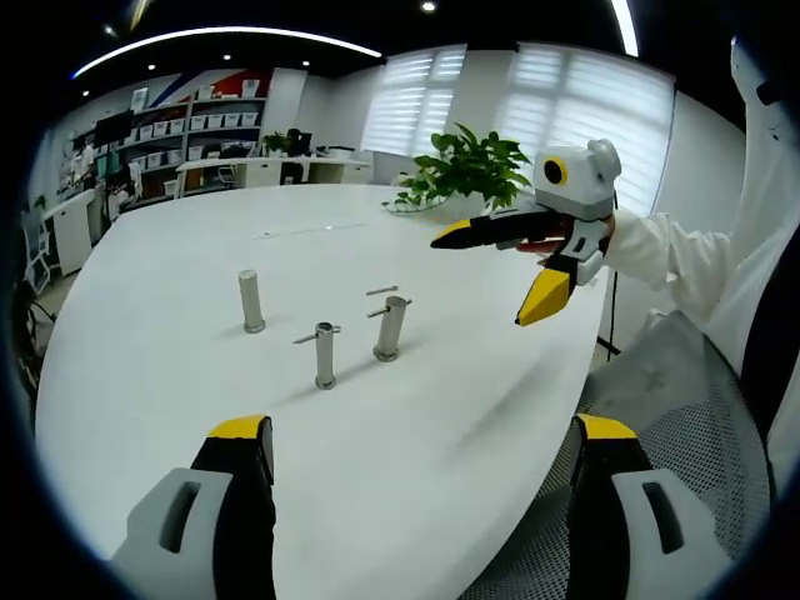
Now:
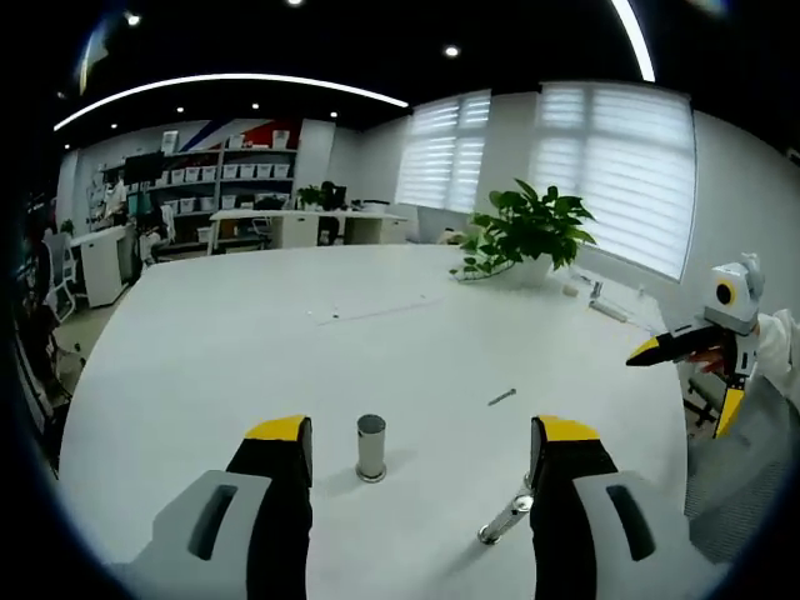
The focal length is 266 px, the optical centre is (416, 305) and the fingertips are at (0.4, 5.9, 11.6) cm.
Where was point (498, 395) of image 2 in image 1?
[379, 288]
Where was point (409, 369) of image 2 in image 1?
[313, 267]
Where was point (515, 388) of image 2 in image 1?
[398, 285]
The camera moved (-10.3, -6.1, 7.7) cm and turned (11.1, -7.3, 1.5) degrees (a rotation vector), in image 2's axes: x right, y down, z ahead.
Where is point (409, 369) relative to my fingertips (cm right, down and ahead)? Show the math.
Same point in image 1: (313, 267)
Lens distortion: too large to triangulate
Depth ≈ 33.7 cm
Right of the camera = (x - centre x) * depth / focal length = (409 - 416) * 33.7 / 266 = -0.9 cm
Down from the camera = (y - centre y) * depth / focal length = (369 - 305) * 33.7 / 266 = 8.1 cm
From the fingertips = (right, down, depth) - fingertips = (-0.9, 8.1, 33.7) - (0.4, 5.9, 11.6) = (-1.3, 2.2, 22.1) cm
Between the fingers? no
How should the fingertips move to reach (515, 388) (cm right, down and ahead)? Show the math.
Same point in image 1: (398, 285)
Lens distortion: too large to triangulate
Depth ≈ 32.4 cm
Right of the camera ≈ 13.1 cm
Down from the camera ≈ 11.0 cm
From the fingertips = (right, down, depth) - fingertips = (13.1, 11.0, 32.4) - (0.4, 5.9, 11.6) = (12.7, 5.1, 20.8) cm
Between the fingers? no
